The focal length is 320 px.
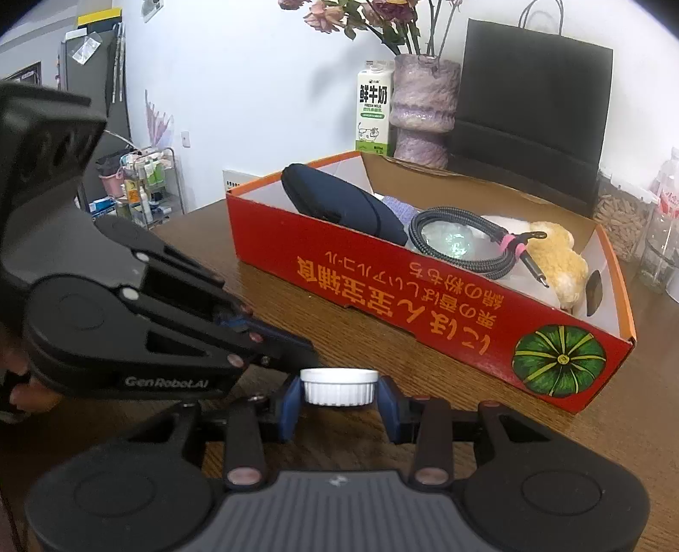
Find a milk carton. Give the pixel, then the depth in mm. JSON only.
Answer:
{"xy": [373, 114], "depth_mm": 595}

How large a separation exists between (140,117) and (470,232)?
238.4 cm

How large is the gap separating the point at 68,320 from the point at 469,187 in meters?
0.391

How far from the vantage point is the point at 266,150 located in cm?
101.9

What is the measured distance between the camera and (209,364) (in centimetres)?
10.6

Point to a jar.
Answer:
(621, 213)

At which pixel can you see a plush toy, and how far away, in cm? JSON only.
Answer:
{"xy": [557, 255], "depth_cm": 23.5}

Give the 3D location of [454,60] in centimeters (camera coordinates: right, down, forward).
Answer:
(22.5, -43.8, 50.0)

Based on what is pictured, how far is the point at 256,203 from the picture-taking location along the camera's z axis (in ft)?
0.798

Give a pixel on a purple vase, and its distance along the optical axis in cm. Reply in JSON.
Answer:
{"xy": [424, 105], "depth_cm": 49.1}

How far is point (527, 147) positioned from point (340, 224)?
39.2 cm

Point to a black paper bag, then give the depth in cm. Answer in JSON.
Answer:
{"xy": [531, 97], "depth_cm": 37.0}

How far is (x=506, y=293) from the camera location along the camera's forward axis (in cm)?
15.5

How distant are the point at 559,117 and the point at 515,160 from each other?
0.111m

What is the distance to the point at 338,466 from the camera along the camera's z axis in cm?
14.1

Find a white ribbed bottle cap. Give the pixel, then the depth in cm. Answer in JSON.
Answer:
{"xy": [339, 386], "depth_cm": 13.6}

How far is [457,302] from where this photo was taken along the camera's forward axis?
17.8 cm

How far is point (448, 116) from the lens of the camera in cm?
50.4

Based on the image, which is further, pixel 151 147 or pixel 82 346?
pixel 151 147

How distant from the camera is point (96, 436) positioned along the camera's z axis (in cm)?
13.8

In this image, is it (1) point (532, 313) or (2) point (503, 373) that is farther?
(2) point (503, 373)

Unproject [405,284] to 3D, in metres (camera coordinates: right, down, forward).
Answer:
(0.041, 0.005, 0.195)

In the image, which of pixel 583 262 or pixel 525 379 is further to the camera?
pixel 583 262
